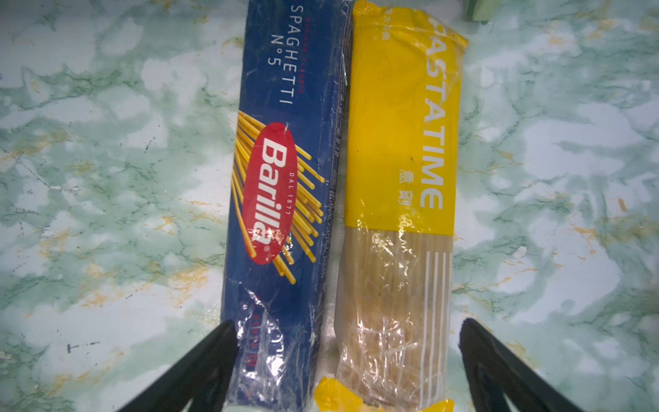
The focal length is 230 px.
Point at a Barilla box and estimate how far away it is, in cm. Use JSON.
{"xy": [296, 56], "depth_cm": 15.4}
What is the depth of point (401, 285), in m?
0.15
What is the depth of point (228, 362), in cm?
9.0
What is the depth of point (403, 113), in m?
0.15
